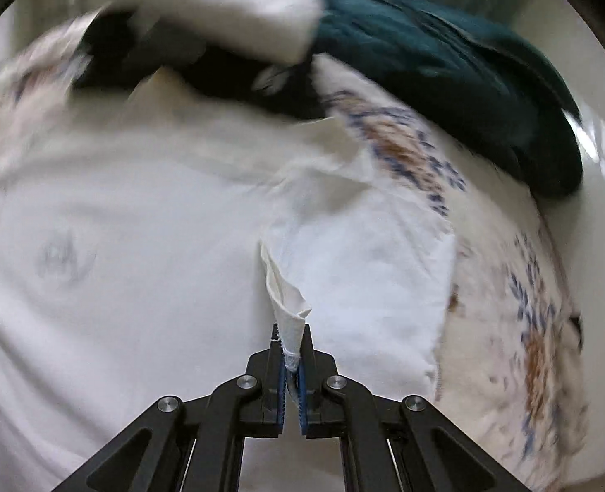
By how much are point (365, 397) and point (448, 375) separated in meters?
0.105

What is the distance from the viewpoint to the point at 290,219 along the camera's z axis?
0.474 ft

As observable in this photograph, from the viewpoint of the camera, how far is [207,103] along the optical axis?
0.183m

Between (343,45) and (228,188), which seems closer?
(228,188)

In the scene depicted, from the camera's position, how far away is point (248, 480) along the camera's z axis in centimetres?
7.0

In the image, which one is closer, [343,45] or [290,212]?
[290,212]

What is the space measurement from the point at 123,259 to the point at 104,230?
2.3 cm

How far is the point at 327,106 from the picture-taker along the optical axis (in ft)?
0.773

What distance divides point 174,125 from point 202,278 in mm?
125

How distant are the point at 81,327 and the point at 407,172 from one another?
0.269 meters

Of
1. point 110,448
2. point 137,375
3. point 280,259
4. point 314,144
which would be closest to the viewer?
point 110,448

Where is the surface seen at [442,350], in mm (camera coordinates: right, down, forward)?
(91, 65, 138)

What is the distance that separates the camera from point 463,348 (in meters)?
0.144

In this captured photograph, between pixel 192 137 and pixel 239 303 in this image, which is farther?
pixel 192 137

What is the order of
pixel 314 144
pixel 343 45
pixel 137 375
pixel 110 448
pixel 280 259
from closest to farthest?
pixel 110 448 → pixel 137 375 → pixel 280 259 → pixel 314 144 → pixel 343 45

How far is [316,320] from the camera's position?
0.114m

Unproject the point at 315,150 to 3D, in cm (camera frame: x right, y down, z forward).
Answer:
(1.1, -7.3, 18.7)

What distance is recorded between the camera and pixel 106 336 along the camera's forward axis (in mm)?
83

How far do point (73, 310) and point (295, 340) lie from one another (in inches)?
4.17

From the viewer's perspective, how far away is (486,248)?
0.217 metres

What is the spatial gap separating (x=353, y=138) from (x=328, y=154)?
3.6 centimetres

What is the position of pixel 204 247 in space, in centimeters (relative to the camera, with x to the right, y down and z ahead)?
(-4.8, 0.0, 12.1)

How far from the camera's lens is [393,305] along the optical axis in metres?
0.130
